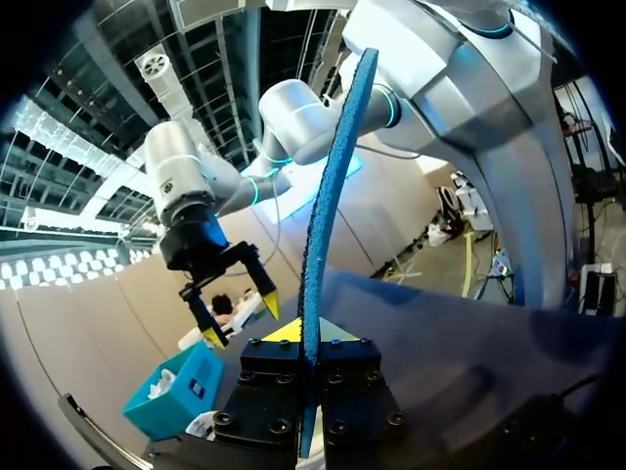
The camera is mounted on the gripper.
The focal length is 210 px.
The spot at pixel column 414, row 246 and the spot at pixel column 235, row 109: which is further from the camera?
a: the spot at pixel column 235, row 109 b: the spot at pixel column 414, row 246
a: the spot at pixel column 235, row 109
Find the depth of the spot at pixel column 351, row 105.
a: 6 cm b: 13 cm c: 2 cm d: 3 cm
a: 6 cm
Say which is nearer to the lens: the spot at pixel column 421, row 250 or the spot at pixel column 213, row 129.
a: the spot at pixel column 213, row 129 b: the spot at pixel column 421, row 250
b: the spot at pixel column 421, row 250
the spot at pixel column 177, row 285 or the spot at pixel column 446, row 95 nearer to camera
a: the spot at pixel column 446, row 95 b: the spot at pixel column 177, row 285
a: the spot at pixel column 446, row 95
Based on this photo, what's the distance between the spot at pixel column 421, row 250 and the spot at pixel column 213, row 129?
a: 399 cm b: 586 cm
b: 586 cm
